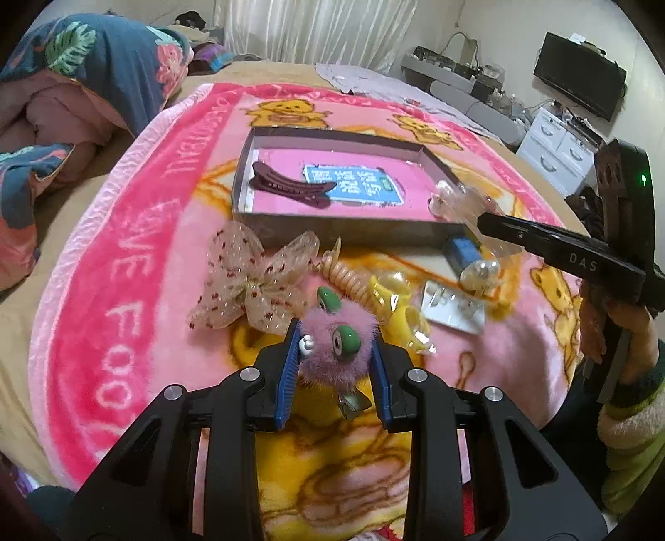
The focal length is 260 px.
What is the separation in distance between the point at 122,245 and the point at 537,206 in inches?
31.05

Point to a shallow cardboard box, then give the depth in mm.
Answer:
[344,226], 225 mm

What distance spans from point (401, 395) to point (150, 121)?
20.86 inches

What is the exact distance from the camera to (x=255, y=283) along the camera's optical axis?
0.560 feet

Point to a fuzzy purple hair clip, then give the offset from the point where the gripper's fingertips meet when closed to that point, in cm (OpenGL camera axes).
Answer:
(332, 341), offset (0.1, 0.6, 3.7)

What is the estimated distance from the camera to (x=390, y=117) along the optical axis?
2.021ft

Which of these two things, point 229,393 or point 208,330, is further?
point 208,330

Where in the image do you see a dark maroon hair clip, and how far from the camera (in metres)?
(291, 184), 0.285 metres

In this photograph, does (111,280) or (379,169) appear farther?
(379,169)

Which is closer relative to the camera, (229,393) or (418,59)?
(229,393)

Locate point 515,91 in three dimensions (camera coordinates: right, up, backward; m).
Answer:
(1.606, 1.511, -1.394)

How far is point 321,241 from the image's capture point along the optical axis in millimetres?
235

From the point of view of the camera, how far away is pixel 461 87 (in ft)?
5.707

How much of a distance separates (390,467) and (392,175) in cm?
36.4

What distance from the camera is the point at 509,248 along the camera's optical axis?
177 millimetres

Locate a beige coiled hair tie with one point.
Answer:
(346,277)

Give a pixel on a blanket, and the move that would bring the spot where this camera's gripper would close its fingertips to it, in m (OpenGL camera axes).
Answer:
(136,257), offset (-0.185, 0.042, -0.062)

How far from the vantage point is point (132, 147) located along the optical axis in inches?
11.22

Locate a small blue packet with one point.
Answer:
[462, 249]

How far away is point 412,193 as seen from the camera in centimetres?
34.1

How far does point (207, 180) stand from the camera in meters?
0.288

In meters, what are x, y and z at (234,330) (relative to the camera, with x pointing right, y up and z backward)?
(-0.069, -0.047, -0.170)

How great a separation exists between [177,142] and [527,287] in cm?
58.1
